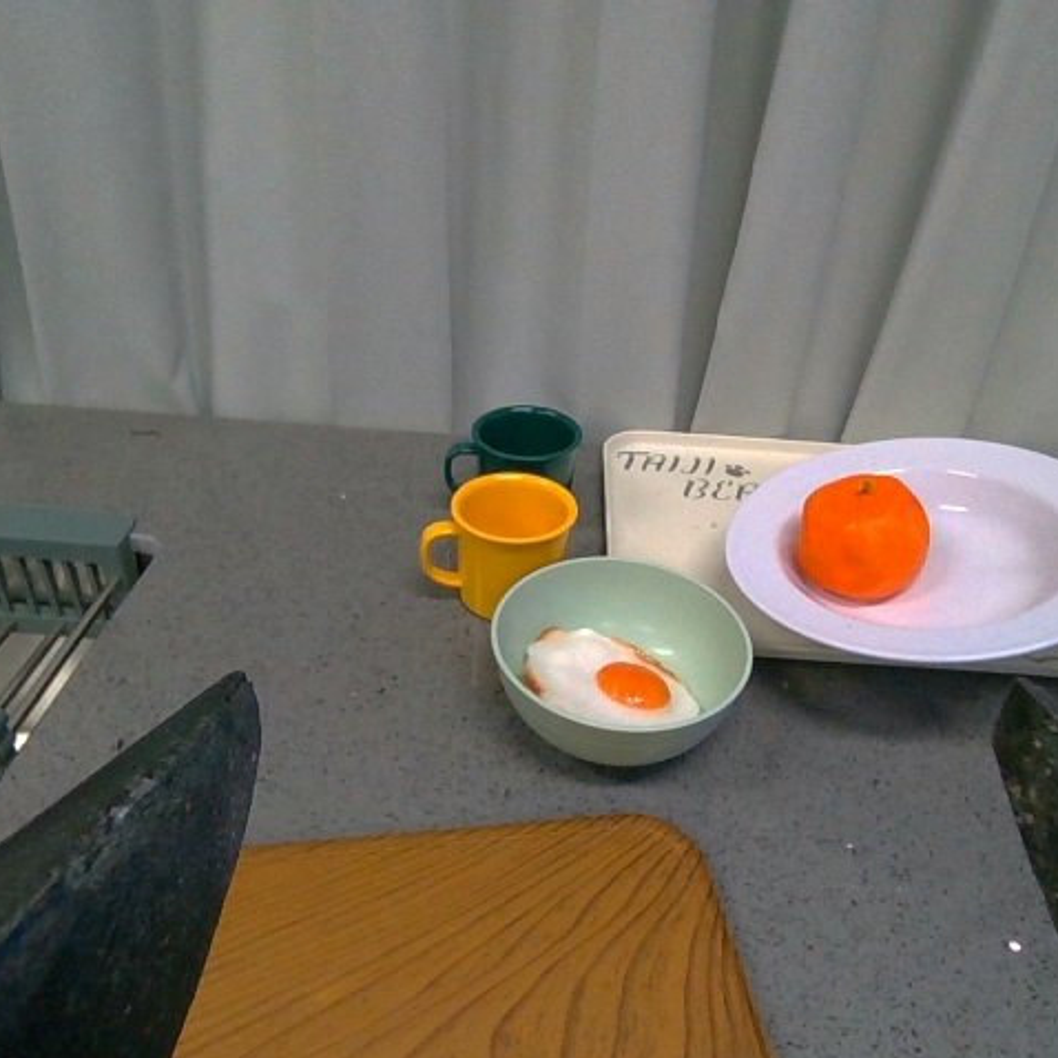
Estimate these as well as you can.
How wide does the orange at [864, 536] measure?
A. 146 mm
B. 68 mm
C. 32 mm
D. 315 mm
B
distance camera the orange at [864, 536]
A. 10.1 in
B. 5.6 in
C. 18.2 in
C
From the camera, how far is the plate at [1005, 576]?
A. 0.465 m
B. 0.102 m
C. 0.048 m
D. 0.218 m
A
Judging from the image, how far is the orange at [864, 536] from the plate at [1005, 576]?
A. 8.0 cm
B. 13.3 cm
A
